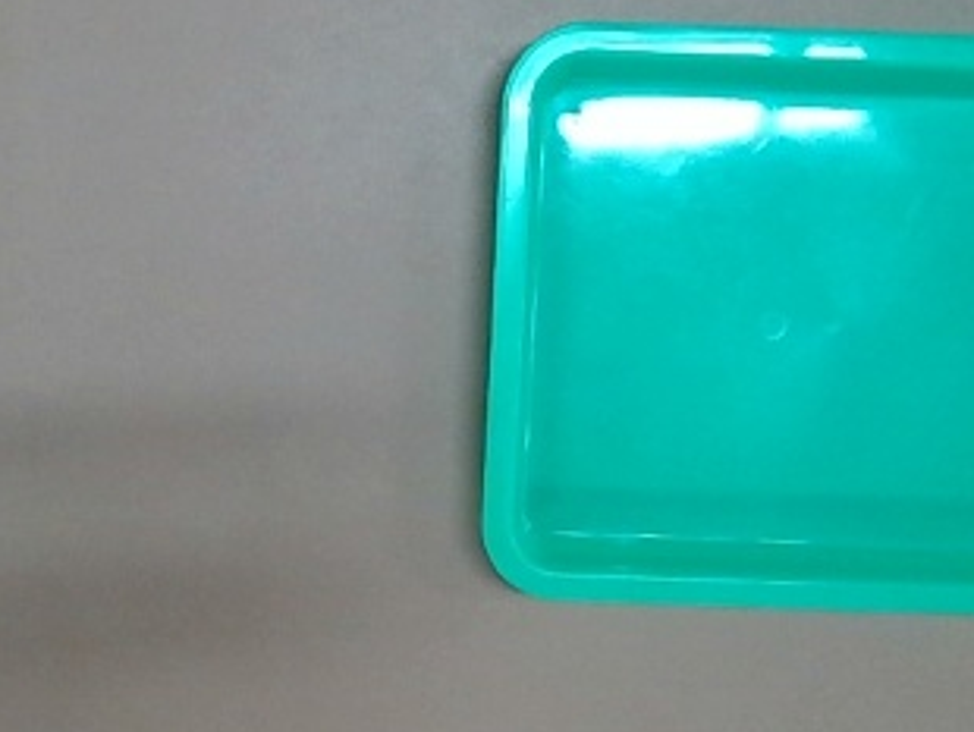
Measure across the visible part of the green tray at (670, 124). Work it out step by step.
Physical size ≈ 26.2 cm
Opposite edges: (854, 603), (875, 35)
Size in the image = √((875 - 854)² + (603 - 35)²) = 568 px
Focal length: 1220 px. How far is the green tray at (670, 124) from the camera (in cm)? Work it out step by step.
Distance from the camera = focal length × physical size / size in the image = 1220 × 26.2 / 568 = 56.3 cm
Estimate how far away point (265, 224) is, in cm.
58.1
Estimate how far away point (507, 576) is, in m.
0.577
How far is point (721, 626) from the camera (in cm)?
60.5
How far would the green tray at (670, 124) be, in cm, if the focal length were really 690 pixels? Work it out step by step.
Distance from the camera = focal length × physical size / size in the image = 690 × 26.2 / 568 = 31.8 cm
